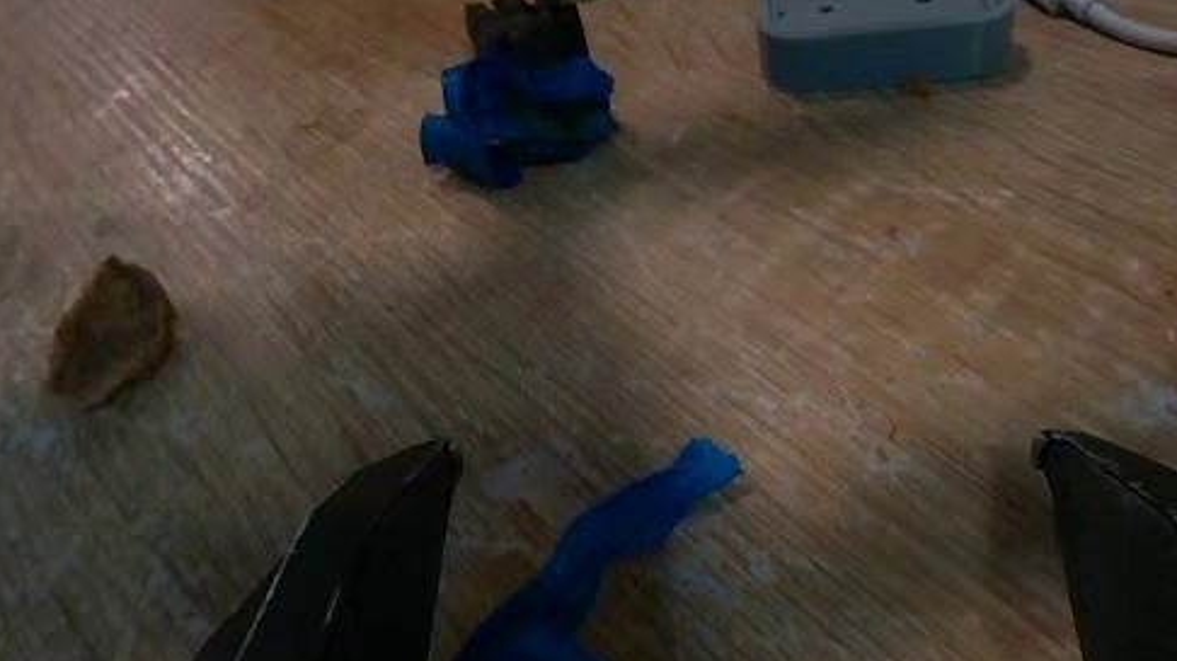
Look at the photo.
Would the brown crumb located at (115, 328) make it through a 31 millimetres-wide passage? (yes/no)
yes
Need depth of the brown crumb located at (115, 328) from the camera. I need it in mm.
154
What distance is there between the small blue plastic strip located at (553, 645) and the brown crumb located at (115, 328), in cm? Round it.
10
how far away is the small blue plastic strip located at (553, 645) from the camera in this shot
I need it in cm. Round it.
11
